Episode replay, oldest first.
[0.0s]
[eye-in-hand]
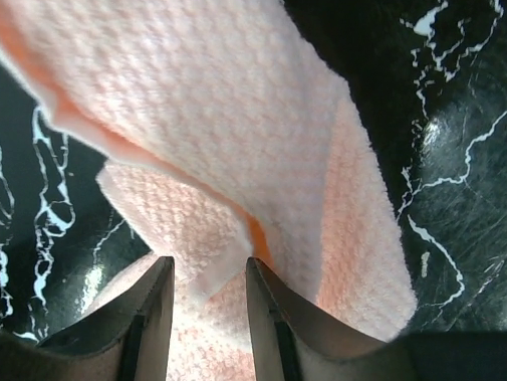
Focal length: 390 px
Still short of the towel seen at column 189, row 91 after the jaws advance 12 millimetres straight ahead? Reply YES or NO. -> YES.
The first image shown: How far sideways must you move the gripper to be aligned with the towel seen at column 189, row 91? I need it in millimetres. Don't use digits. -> Left: five millimetres.
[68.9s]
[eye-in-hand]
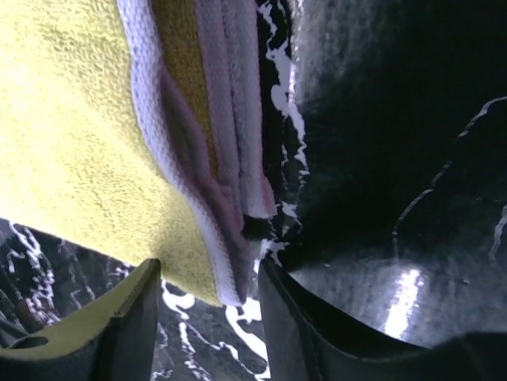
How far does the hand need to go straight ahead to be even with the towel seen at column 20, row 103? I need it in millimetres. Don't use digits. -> Forty-one millimetres.
